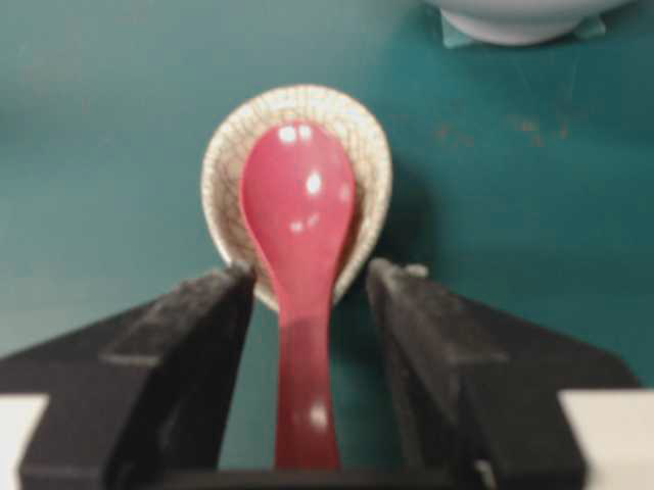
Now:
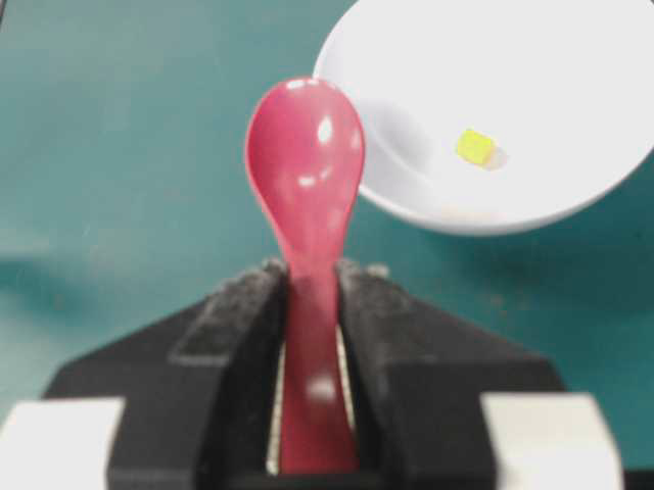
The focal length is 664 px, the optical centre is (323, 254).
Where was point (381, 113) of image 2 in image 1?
out of view
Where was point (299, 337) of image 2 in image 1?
moved
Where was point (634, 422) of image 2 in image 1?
out of view
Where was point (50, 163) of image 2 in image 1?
out of view
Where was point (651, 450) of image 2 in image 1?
out of view
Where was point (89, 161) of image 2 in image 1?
out of view
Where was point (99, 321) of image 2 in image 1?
[36, 149]
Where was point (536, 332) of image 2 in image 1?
[580, 168]
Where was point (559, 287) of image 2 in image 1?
[605, 123]
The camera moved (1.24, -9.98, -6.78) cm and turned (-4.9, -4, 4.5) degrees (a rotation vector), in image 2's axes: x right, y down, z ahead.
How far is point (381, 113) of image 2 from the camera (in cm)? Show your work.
Match in image 1: out of view, so can't triangulate
Depth ≈ 36.3 cm
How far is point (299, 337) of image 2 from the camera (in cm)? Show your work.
Match in image 1: it moved, so can't triangulate
Depth ≈ 15.4 cm
